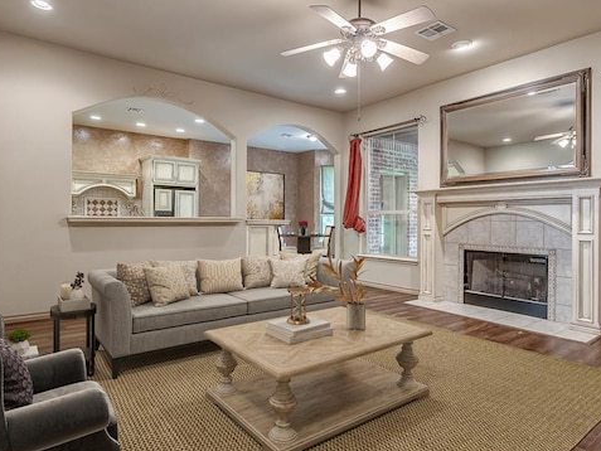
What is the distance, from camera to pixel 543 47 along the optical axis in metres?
4.34

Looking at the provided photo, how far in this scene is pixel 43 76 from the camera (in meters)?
4.37

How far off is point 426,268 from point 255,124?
3265 mm

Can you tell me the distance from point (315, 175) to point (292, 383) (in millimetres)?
8229

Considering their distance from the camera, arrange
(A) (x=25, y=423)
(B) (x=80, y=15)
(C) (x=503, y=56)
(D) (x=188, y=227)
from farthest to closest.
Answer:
(D) (x=188, y=227) → (C) (x=503, y=56) → (B) (x=80, y=15) → (A) (x=25, y=423)

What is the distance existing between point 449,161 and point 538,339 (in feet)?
8.35

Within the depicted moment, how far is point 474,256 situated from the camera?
5.24m

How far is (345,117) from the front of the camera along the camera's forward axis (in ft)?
23.3

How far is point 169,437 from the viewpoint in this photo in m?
2.11

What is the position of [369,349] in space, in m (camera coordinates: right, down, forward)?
(0.38, 0.68, 2.20)

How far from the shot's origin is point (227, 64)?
4883 millimetres

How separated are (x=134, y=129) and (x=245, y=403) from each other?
7.22 meters

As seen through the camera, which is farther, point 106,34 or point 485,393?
point 106,34

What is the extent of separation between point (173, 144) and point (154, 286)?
6.25m

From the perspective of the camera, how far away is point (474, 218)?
5.08 m

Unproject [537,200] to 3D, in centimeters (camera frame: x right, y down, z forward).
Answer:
(267, -28, 443)

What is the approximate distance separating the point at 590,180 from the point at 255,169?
751 centimetres

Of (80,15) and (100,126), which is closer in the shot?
(80,15)

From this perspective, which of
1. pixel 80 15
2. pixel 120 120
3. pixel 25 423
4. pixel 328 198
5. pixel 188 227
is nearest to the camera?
pixel 25 423

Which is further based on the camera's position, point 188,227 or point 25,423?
point 188,227

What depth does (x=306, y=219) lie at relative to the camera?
34.8ft

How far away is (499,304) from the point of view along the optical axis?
4.91m

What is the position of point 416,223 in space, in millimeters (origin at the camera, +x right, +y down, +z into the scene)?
(1771, -32, 6033)
